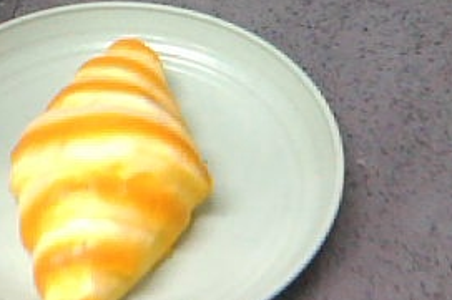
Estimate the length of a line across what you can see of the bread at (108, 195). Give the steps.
Real size ~ 7.8 cm
Edge pixels: (33, 121), (167, 254)
Apparent size = sqrt((167 - 33)**2 + (254 - 121)**2) = 189 px
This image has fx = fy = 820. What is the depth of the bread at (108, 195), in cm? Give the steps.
Distance from the camera = focal length * real size / apparent size = 820 * 7.8 / 189 = 33.8 cm
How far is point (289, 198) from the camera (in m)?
0.35
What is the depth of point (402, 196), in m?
0.37
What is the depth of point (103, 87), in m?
0.34
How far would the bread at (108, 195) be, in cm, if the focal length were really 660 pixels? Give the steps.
Distance from the camera = focal length * real size / apparent size = 660 * 7.8 / 189 = 27.2 cm
